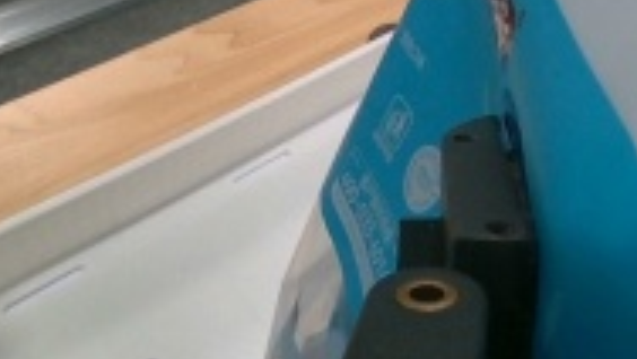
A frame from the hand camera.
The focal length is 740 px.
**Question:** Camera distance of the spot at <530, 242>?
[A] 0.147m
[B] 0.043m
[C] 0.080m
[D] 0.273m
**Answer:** [C]

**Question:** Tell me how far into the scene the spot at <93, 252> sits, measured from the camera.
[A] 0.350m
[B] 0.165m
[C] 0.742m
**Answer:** [A]

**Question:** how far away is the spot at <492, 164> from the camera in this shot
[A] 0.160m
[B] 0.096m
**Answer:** [B]

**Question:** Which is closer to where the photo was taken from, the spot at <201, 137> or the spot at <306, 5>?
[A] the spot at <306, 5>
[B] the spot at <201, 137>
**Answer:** [B]

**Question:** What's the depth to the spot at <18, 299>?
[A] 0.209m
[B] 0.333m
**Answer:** [B]

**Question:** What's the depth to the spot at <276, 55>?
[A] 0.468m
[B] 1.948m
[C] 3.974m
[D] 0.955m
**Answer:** [A]

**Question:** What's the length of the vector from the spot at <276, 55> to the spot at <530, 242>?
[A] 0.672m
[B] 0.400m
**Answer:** [B]

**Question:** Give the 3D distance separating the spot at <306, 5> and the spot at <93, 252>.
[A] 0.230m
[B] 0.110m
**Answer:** [A]

